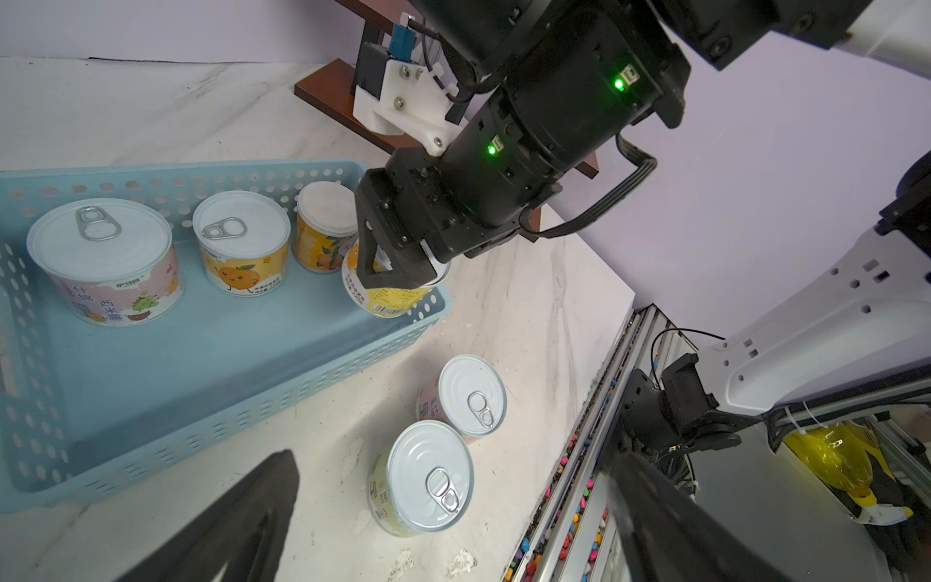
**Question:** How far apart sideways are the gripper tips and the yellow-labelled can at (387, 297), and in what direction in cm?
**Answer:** Left 5.6 cm

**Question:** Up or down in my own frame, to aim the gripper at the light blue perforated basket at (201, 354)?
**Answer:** Down

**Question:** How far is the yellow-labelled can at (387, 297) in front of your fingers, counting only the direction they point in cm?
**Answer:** Approximately 16.9 cm

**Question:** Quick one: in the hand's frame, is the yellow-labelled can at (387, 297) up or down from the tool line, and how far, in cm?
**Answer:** Down 3.8 cm

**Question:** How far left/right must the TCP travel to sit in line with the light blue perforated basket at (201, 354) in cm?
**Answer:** Left 22.2 cm

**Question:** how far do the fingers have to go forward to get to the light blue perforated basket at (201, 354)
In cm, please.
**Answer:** Approximately 16.7 cm

